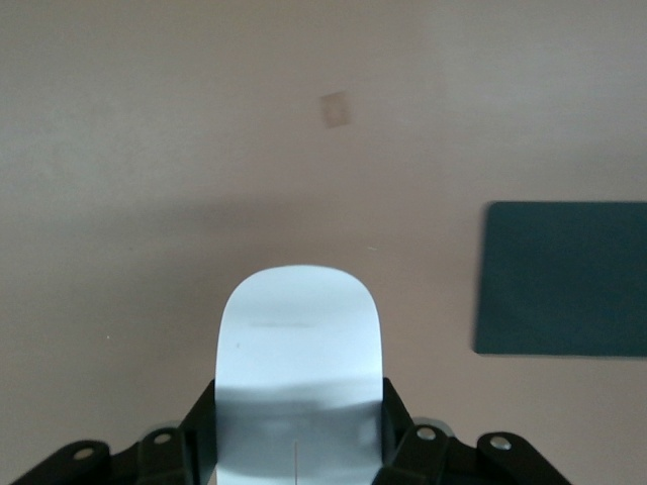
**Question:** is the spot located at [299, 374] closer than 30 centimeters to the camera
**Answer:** Yes.

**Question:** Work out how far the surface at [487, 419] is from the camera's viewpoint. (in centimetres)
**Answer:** 42.9 centimeters.

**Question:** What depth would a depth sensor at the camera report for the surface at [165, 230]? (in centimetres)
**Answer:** 40.1 centimeters.

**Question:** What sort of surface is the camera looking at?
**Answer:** A plain, smooth beige surface with a few faint marks.

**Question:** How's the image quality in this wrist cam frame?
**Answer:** It's a bit soft and dim, with muted contrast.

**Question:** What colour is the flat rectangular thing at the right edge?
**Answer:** Dark teal green

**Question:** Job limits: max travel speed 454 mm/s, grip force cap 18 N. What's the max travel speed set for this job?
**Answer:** 454 mm/s

